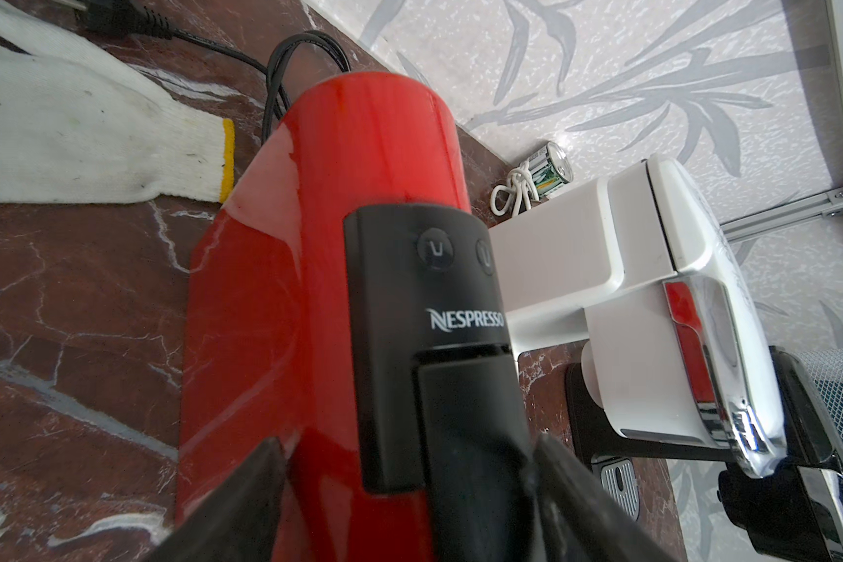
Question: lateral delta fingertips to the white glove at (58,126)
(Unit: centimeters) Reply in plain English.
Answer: For the white glove at (58,126): 21.8cm to the left.

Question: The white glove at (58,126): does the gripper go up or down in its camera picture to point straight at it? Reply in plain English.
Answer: Shift up, then it points at the white glove at (58,126).

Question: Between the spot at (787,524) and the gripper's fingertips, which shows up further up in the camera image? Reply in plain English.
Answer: In the camera image, the gripper's fingertips appear further up.

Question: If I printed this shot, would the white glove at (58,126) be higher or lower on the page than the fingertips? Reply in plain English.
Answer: The white glove at (58,126) is higher in the shot.

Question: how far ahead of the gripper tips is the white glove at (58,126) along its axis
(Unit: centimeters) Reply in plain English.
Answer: About 15.8cm, forward only.

